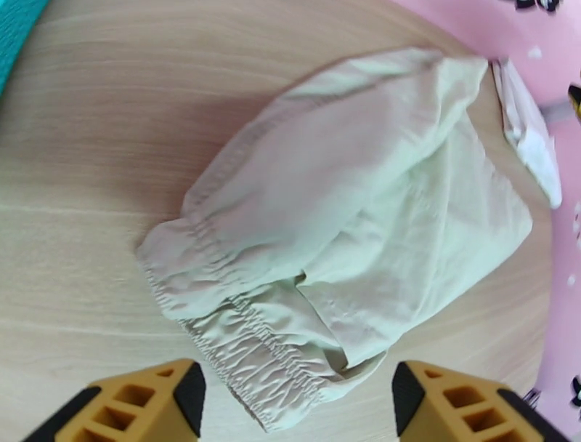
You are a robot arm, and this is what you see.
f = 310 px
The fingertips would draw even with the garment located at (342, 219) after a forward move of 0.121 metres.
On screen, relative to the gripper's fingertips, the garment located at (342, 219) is higher.
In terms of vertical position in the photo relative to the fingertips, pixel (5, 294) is further up.
